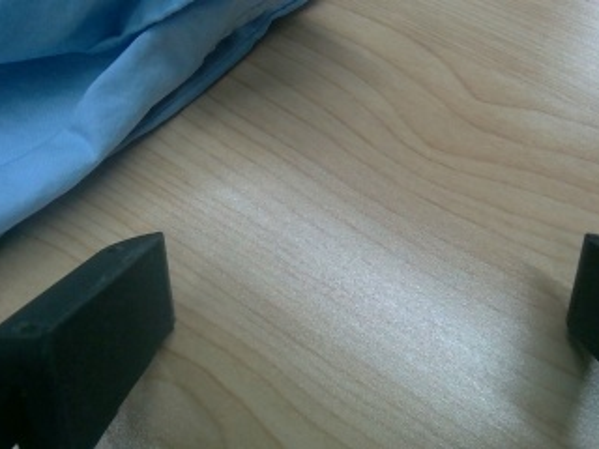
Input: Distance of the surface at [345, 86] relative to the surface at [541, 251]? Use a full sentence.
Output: As the crow flies, the surface at [541, 251] to the surface at [345, 86] is 76 millimeters.
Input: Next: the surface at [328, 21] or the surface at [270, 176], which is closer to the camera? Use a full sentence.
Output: In the depth comparison of the surface at [328, 21] and the surface at [270, 176], the closer one is the surface at [270, 176].
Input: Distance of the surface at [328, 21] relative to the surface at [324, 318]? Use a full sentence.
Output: Taking depth into account, the surface at [324, 318] and the surface at [328, 21] are 105 millimeters apart.
